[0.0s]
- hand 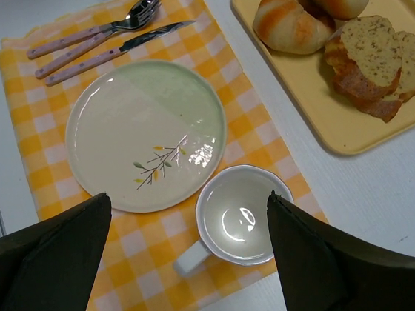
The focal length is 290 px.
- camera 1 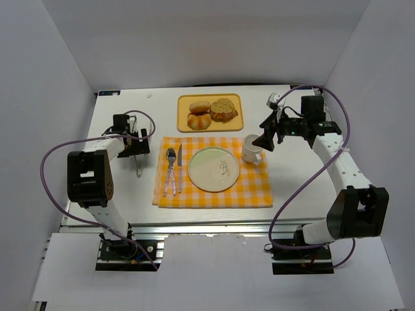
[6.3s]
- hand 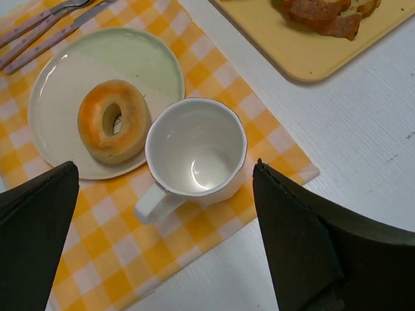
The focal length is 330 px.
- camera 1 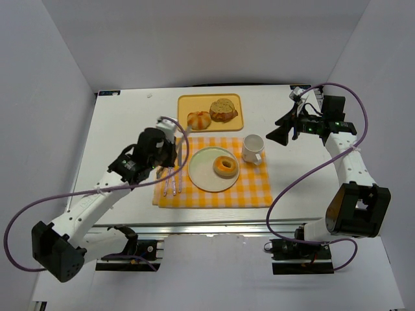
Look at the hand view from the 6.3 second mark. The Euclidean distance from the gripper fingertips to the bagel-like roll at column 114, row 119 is ten inches.
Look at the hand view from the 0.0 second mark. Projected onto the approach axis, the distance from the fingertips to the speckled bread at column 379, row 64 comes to nine inches.
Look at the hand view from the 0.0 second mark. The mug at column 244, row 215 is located eight inches from the end effector's fingertips.
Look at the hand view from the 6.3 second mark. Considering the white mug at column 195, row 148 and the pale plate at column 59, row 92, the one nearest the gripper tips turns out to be the white mug.
